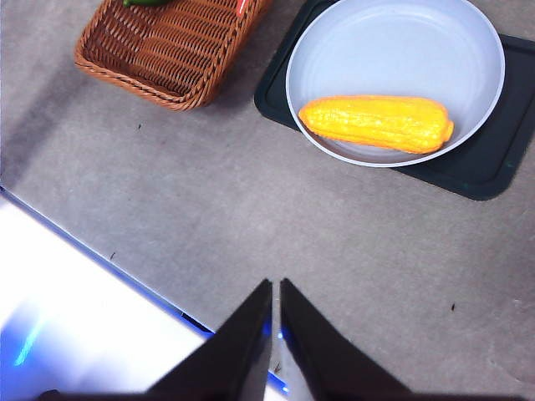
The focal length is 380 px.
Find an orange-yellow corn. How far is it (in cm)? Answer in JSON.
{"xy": [376, 122], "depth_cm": 33.0}
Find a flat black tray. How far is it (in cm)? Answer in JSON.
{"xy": [493, 159], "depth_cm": 33.9}
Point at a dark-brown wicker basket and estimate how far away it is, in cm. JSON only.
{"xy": [166, 58], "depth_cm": 46.9}
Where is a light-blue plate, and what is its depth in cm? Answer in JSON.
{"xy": [393, 41], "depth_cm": 39.6}
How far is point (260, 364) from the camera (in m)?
0.09
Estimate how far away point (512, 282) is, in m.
0.31
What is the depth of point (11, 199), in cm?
49.1
